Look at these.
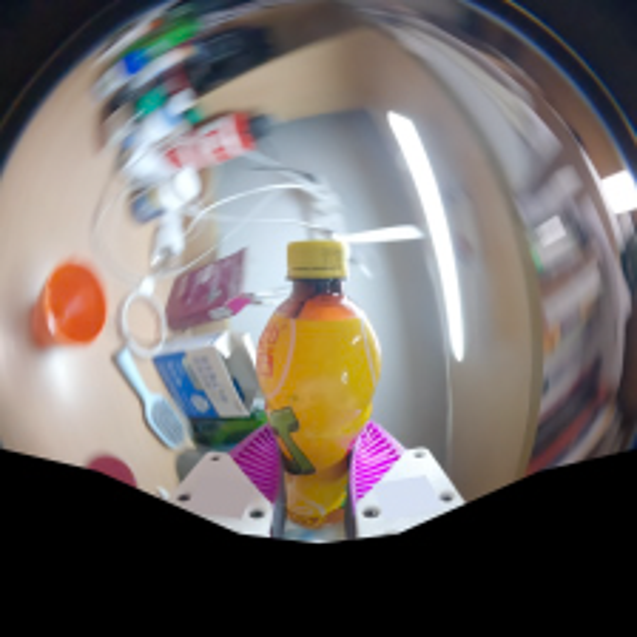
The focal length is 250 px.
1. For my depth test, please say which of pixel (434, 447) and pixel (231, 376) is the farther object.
Farther: pixel (434, 447)
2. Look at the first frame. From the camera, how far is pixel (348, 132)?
528 millimetres.
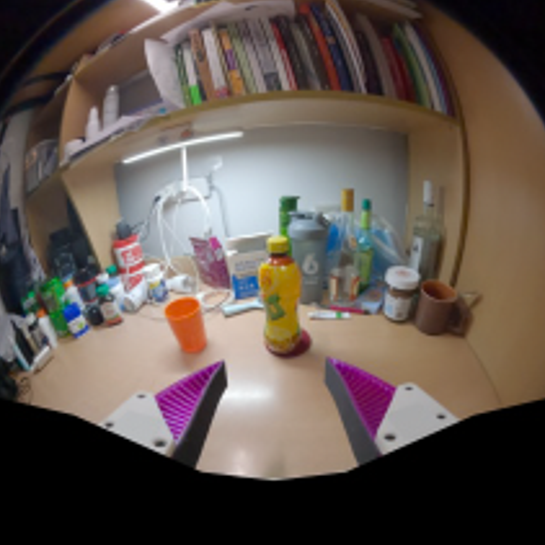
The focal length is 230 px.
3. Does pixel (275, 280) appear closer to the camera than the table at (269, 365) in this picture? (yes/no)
Yes.
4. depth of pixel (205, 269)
About 659 millimetres from the camera.
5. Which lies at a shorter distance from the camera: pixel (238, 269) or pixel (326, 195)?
It's pixel (238, 269).
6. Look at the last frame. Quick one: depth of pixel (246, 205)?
It's roughly 754 millimetres from the lens.
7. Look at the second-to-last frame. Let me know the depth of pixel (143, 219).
Somewhere near 293 millimetres.
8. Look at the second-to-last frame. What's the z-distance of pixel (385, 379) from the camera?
Roughly 535 millimetres from the viewpoint.
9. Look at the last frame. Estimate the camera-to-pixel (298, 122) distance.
It's 508 millimetres away.
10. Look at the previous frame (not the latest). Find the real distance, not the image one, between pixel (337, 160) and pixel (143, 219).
I get 467 millimetres.
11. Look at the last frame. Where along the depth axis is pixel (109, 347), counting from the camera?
That's 419 millimetres.
